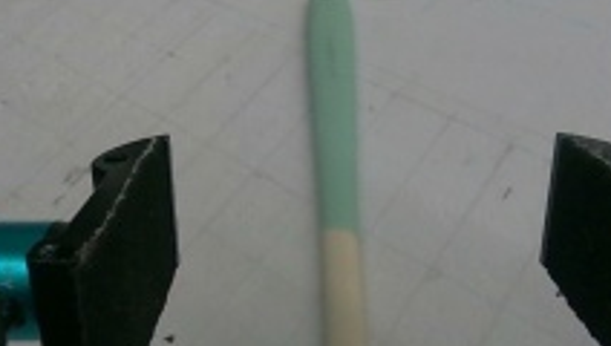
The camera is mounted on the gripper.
depth to pixel 1,134 = 20.5 centimeters
distance from camera to pixel 494,67 = 20.3 centimeters
pixel 249,113 distance from viewpoint = 20.1 centimeters
direct distance pixel 494,67–pixel 572,324 = 8.7 centimeters
pixel 402,321 or pixel 157,266 nearer camera = pixel 157,266
farthest of pixel 474,12 and pixel 572,324 = pixel 474,12
